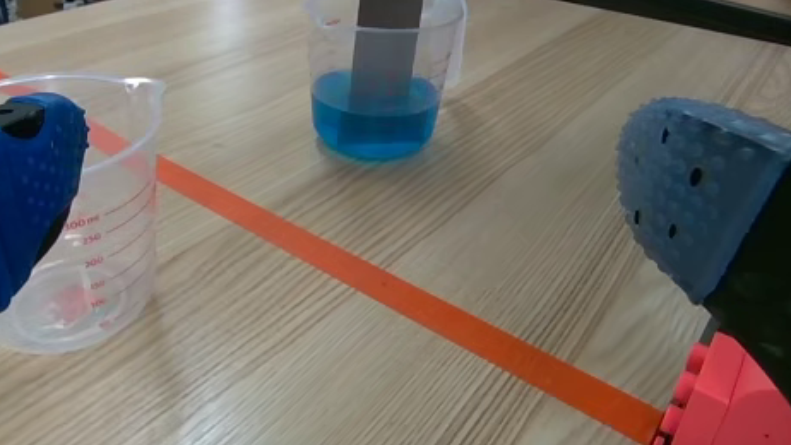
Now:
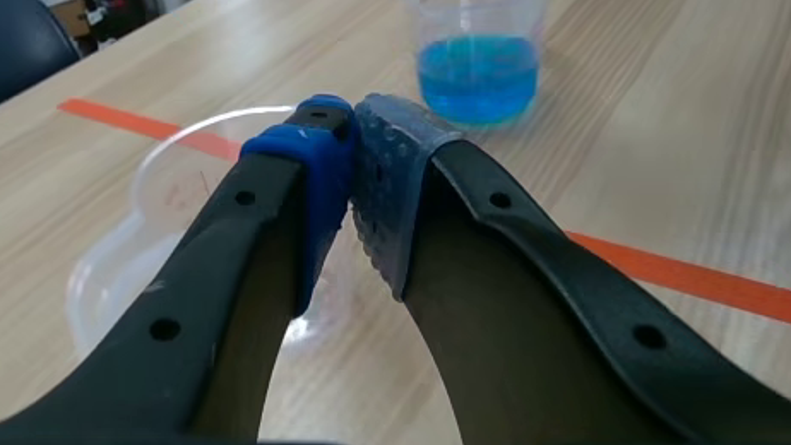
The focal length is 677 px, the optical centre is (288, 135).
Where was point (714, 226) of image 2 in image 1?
[562, 308]
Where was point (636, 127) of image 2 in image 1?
[519, 194]
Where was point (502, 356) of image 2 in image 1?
on the gripper
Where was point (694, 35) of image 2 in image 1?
[611, 119]
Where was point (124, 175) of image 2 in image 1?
out of view
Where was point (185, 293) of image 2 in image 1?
on the gripper
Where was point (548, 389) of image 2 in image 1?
on the gripper
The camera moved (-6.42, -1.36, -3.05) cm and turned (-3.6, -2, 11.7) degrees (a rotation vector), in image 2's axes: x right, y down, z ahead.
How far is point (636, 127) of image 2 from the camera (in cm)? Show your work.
Same point in image 1: (519, 194)
Lens distortion: small
Corrected for the turn = (519, 194) rotated by (3.6, 2, -11.7) degrees = (548, 101)
Parallax in x = 548 - 636 = -88 px
Pixels from centre = 548 - 288 = 260 px
Depth = (focal length * move right - pixels from centre * move ahead) / parallax = (677 * (-6.42) - 260 * (-3.05)) / (-88) = (-4346.34 - (-793)) / (-88) = -3553.34 / (-88) = 40.4 cm
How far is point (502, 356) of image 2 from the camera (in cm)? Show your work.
Same point in image 1: it moves with the camera, so can't triangulate
Depth by eye: about 7.5 cm
